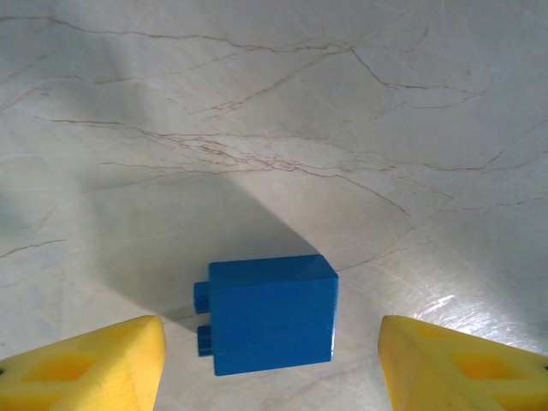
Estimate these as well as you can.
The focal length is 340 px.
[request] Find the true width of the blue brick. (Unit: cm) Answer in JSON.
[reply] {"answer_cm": 3.8}
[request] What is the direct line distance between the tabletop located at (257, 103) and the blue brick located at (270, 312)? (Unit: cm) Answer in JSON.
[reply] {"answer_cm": 6.1}
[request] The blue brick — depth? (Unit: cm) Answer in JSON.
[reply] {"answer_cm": 9.9}
